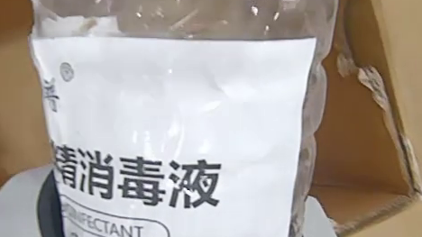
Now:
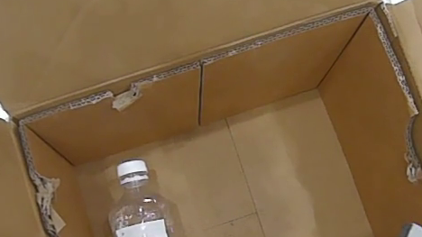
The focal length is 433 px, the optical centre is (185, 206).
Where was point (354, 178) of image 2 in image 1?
hidden
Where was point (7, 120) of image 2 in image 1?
out of view
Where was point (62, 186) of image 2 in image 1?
out of view
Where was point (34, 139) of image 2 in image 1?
out of view
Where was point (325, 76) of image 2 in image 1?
out of view
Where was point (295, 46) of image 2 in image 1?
out of view
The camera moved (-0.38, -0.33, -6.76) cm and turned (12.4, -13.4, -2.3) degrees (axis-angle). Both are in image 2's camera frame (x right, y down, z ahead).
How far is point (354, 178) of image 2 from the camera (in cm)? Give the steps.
Match in image 1: hidden, so can't triangulate
Estimated depth ≈ 46.5 cm
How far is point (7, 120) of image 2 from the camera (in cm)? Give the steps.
Match in image 1: out of view, so can't triangulate
Estimated depth ≈ 32.3 cm
